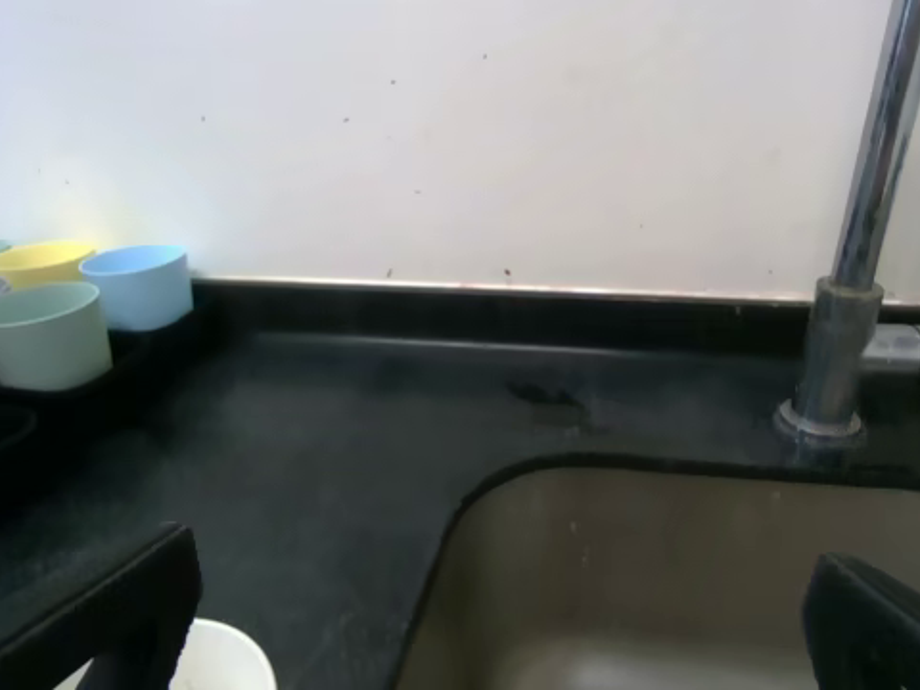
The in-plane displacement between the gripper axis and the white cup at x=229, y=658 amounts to 76 mm to the left and 82 mm down.
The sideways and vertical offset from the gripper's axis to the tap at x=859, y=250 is 201 mm to the right and 45 mm down.
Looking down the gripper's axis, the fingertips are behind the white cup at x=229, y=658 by 37 mm.
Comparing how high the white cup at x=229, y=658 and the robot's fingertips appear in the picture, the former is lower.
